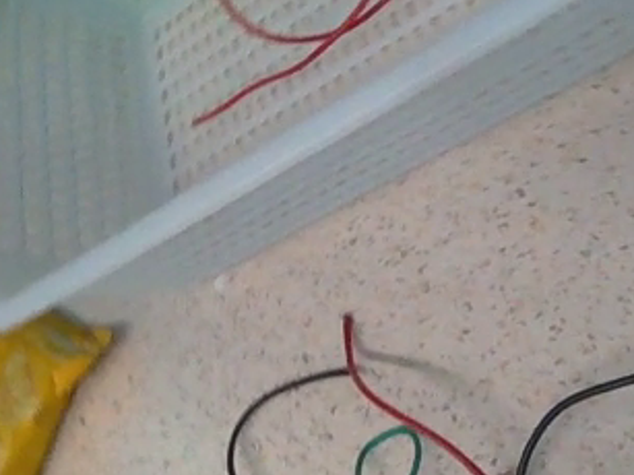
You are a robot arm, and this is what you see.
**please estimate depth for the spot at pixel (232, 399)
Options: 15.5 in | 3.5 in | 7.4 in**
15.5 in

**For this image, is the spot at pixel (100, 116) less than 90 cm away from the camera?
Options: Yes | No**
Yes

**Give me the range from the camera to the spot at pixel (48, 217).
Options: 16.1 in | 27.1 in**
16.1 in

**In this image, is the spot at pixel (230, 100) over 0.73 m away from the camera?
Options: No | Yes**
No

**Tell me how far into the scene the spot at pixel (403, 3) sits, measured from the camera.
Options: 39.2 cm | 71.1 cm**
39.2 cm

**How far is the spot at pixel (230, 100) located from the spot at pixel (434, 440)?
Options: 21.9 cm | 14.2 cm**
21.9 cm

